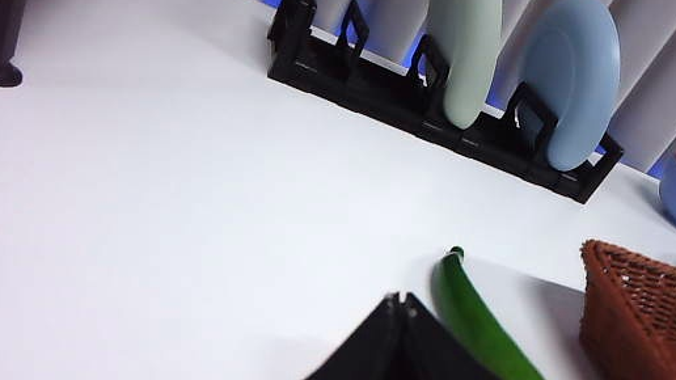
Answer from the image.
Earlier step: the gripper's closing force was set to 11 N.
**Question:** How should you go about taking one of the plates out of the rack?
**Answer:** Grip it gently by the rim and lift it straight up so it clears the slots without knocking the rack over.

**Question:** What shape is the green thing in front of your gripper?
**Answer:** Long, narrow and slightly curved

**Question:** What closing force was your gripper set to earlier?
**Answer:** It was set to 11 N.

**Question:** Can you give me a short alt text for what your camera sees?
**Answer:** A white tabletop with a long green vegetable, a woven brown basket and a black rack holding pastel plates.

**Question:** distance from fingertips to the cucumber @ (x=489, y=330)? Round it.
**Answer:** approximately 9 inches

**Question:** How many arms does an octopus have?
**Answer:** An octopus has eight arms.

